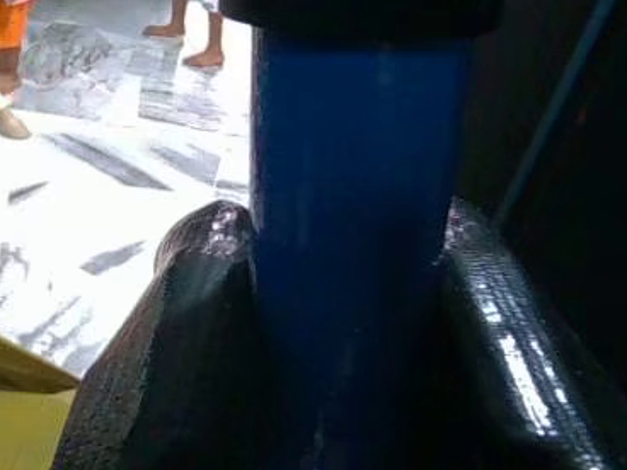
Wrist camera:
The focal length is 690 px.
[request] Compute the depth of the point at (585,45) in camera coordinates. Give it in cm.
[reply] 51.5 cm
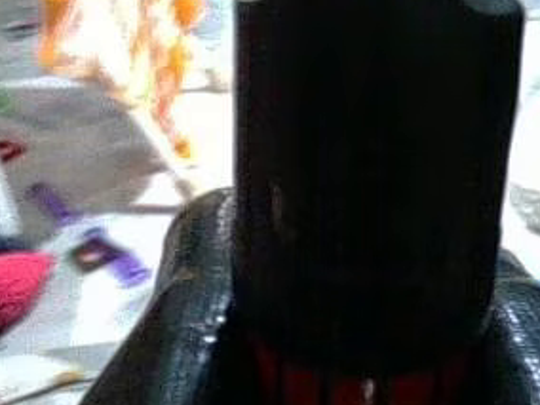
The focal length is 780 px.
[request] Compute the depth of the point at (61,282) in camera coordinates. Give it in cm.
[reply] 129.3 cm
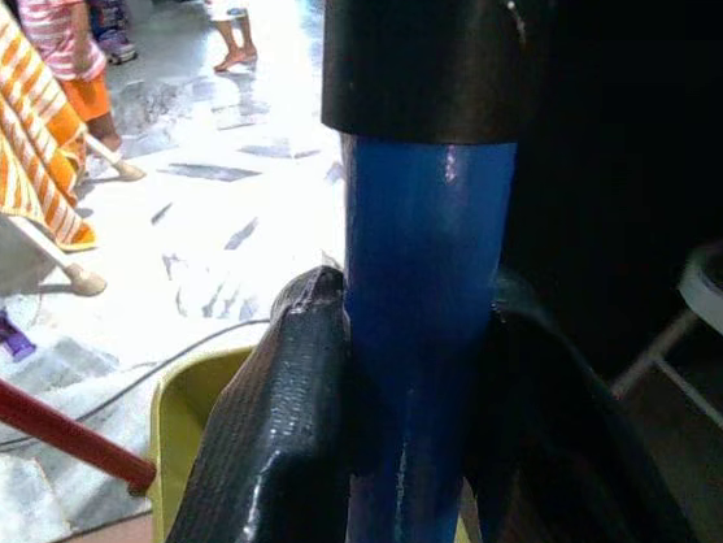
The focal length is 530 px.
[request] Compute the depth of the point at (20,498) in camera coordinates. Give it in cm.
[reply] 87.3 cm
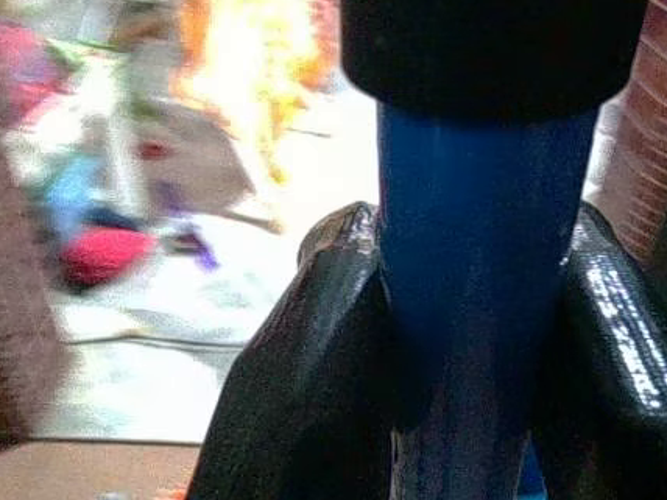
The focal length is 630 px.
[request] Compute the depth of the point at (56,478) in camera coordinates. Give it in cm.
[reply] 101.4 cm
